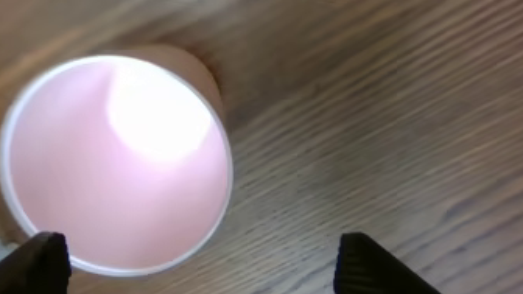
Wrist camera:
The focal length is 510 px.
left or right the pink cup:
Left.
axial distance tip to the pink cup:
12.5cm.
